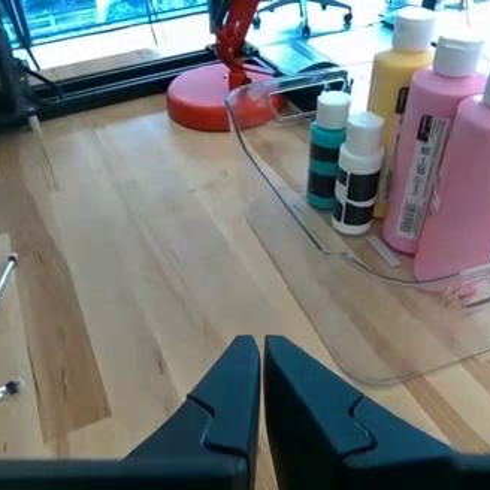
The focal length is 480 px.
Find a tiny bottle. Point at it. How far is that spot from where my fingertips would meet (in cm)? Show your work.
Where the fingertips would meet: pixel (264, 353), depth: about 10.9 cm
Tiny bottle: pixel (362, 150), depth: about 37.0 cm
Forward = object depth - fingertip depth = 37.0 - 10.9 = 26.1 cm
Right of the fingertips: about 10.1 cm
Down from the fingertips: about -11.2 cm
Total distance = sqrt(forward^2 + right^2 + down^2) = sqrt(26.1^2 + 10.1^2 + (-11.2)^2) = 30.1 cm
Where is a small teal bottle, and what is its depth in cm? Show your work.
Pixel: (327, 127)
Opposite edges: (316, 207), (334, 92)
Apparent size = sqrt((334 - 316)^2 + (207 - 92)^2) = 116 px
True size: about 10.3 cm
Depth = focal length * true size / apparent size = 480 * 10.3 / 116 = 42.6 cm
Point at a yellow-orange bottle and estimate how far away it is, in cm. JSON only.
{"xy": [398, 61], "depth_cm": 34.6}
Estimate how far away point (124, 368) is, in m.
0.334
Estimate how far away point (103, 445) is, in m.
0.293
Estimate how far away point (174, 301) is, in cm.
37.8
